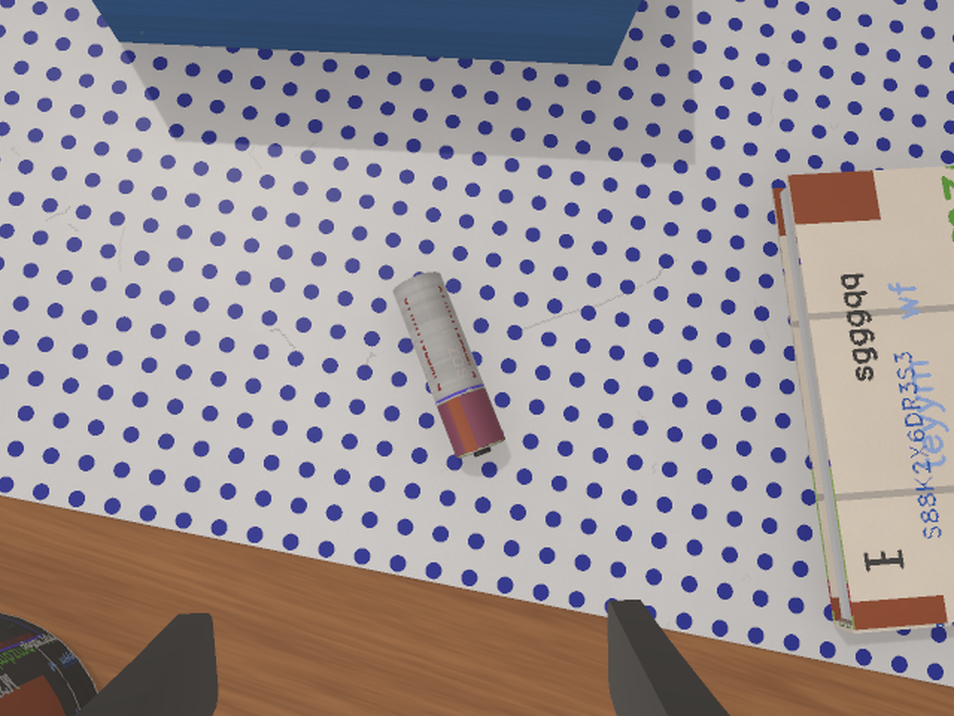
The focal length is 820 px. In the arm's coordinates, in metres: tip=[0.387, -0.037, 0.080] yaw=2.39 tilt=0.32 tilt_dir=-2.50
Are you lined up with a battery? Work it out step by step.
Battery: at (447, 364)
Where the gripper would land: (412, 592)
Offset right in the image ≈ 0.011 m
Offset up in the image ≈ 0.061 m
Image right, in the arm's axes = (cos(yaw), sin(yaw)) = (cos(2.39), sin(2.39)) = (-0.731, 0.683)
Image up, in the arm's axes = (-sin(yaw), cos(yaw)) = (-0.683, -0.731)
Move = offset right · image right + offset up · image up = 0.011 · (-0.731, 0.683) + 0.061 · (-0.683, -0.731) = (-0.050, -0.037) m
New position = tip + move = (0.387, -0.037) + (-0.050, -0.037) = (0.337, -0.074) m
Distance to move = √((-0.050)² + (-0.037)²) = 0.062 m
Lined up (within 0.02 m)? 0.062 ≥ 0.02, so no
